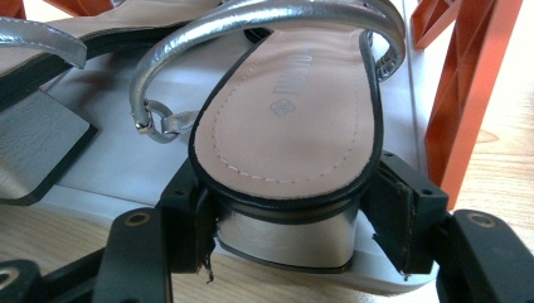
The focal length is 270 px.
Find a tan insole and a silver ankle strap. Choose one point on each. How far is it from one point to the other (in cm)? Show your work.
Tan insole: at (284, 136), depth: about 7.0 cm
Silver ankle strap: at (238, 15), depth: about 6.2 cm
Difference across the image: about 2.9 cm
Depth difference = 7.0 - 6.2 = 0.8 cm
Total distance = sqrt(difference across the image^2 + depth difference^2) = sqrt(2.9^2 + 0.8^2) = 3.0 cm
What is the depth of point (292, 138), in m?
0.070
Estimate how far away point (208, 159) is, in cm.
6.8
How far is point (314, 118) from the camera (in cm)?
7.3
